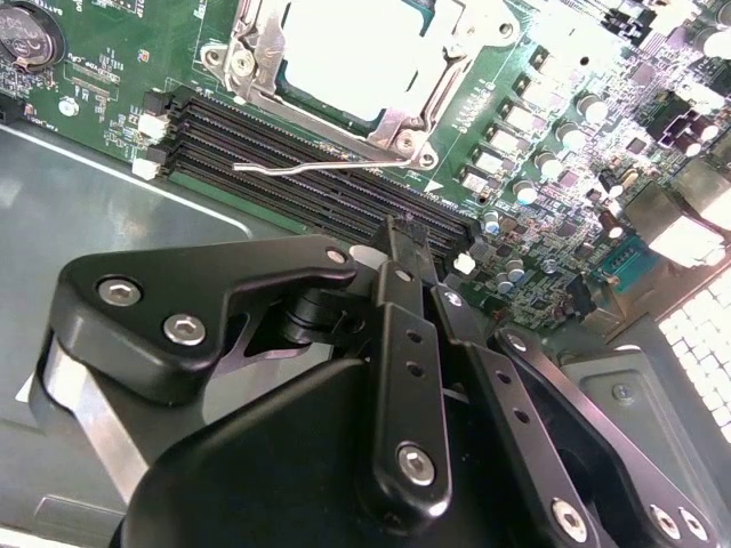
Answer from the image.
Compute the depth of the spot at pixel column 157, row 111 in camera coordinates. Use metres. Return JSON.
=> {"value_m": 0.169}
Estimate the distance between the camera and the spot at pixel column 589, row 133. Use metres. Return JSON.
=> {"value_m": 0.181}
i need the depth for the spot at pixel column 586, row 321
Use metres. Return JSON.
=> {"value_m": 0.212}
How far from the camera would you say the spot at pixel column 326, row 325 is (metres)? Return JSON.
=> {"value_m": 0.110}
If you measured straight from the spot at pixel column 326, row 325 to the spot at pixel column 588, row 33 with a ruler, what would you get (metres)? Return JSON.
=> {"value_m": 0.141}
